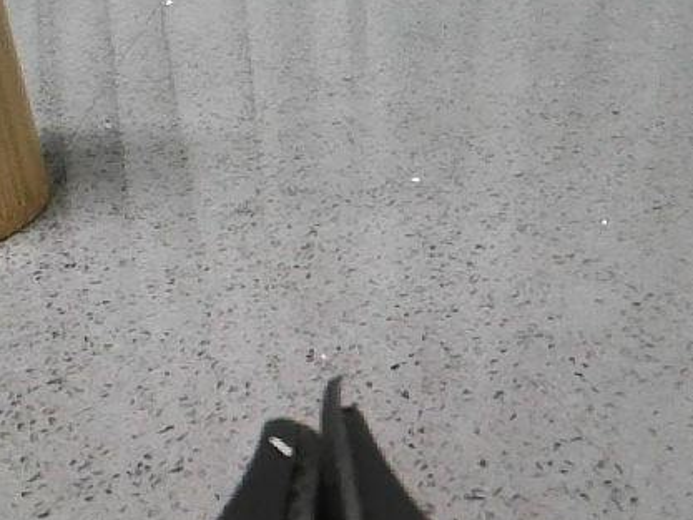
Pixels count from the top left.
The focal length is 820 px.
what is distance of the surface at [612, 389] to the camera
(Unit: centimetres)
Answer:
21.1 centimetres
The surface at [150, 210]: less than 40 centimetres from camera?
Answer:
Yep
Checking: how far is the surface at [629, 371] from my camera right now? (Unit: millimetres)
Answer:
217 millimetres
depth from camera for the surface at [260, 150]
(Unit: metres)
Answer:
0.341 metres
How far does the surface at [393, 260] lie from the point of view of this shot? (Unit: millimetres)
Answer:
266 millimetres
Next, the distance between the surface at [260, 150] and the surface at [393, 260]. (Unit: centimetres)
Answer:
10.2 centimetres
